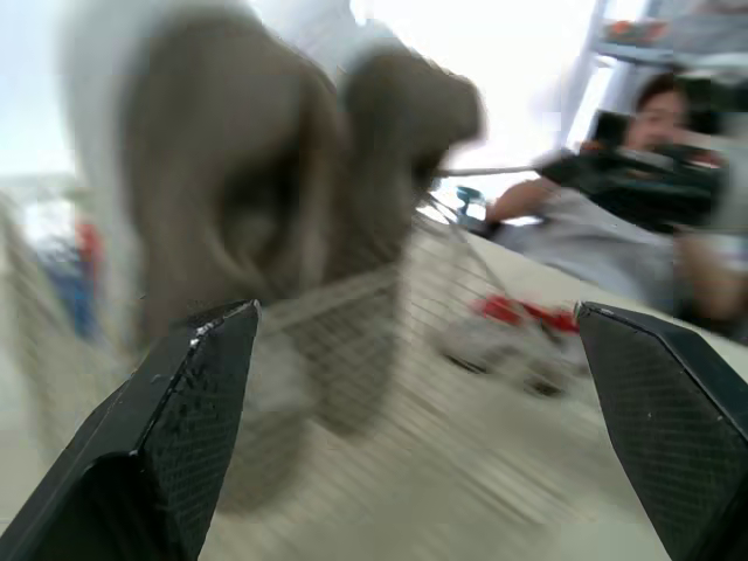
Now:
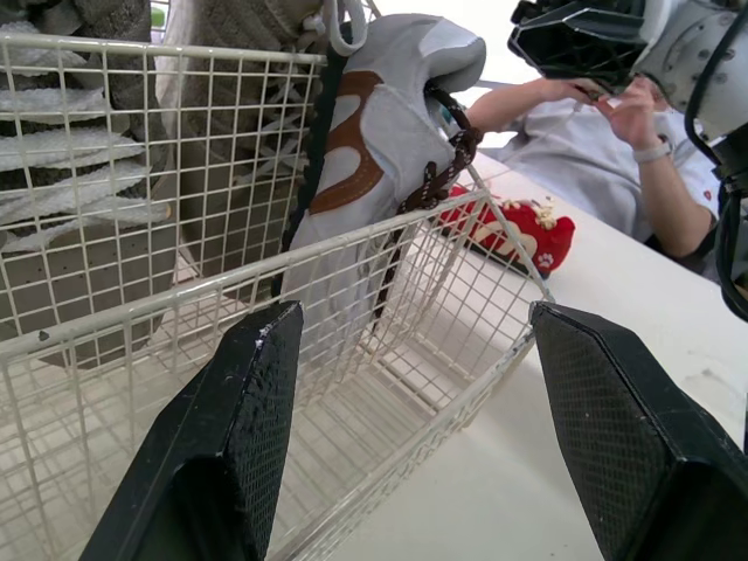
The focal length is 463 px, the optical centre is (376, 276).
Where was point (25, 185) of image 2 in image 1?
hidden
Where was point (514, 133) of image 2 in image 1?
[539, 219]
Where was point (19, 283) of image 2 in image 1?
hidden
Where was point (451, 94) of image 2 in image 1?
moved
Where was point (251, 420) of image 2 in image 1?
on the gripper
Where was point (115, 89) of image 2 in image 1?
hidden
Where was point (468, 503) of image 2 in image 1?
out of view
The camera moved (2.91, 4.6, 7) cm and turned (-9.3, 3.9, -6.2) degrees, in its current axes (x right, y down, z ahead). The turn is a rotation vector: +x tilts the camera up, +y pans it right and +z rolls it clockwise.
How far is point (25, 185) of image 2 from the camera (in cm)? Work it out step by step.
In image 1: hidden, so can't triangulate
Depth by eye ≈ 15.6 cm
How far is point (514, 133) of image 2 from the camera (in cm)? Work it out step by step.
In image 1: (539, 219)
Lens distortion: small
Corrected for the turn = (539, 219) rotated by (9.3, -3.9, 6.2) degrees = (518, 159)
Parallax in y = 159 - 133 = 26 px
Pixels from centre = 159 - 276 = -117 px
Depth = (focal length · move down - pixels from centre · move ahead) / parallax = (463 · 4.6 - (-117) · 7) / 26 = (2129.8 - (-819)) / 26 = 2948.8 / 26 = 113.4 cm
